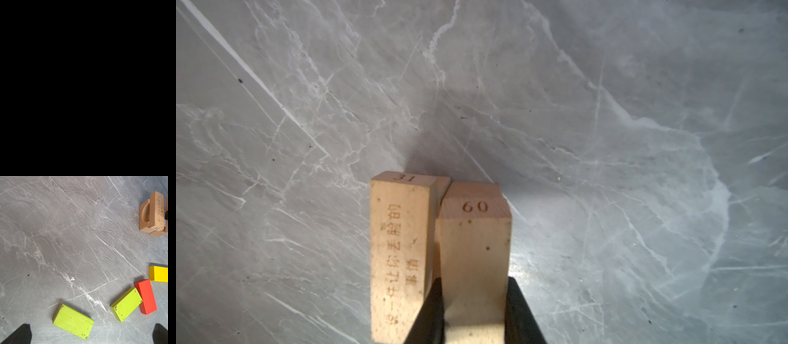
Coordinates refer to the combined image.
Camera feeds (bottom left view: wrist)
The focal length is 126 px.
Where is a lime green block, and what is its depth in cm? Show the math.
Position in the image: (73, 321)
Edge pixels: (55, 312), (90, 330)
Apparent size = sqrt((90 - 55)**2 + (330 - 312)**2) = 39 px
Physical size ~ 6.3 cm
Distance = focal length * physical size / apparent size = 126 * 6.3 / 39 = 20.4 cm
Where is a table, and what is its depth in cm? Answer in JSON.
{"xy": [14, 227], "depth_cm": 20.3}
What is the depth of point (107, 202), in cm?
27.2
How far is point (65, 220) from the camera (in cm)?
23.4
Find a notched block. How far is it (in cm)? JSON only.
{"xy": [144, 214], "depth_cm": 28.5}
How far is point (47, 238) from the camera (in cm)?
21.8
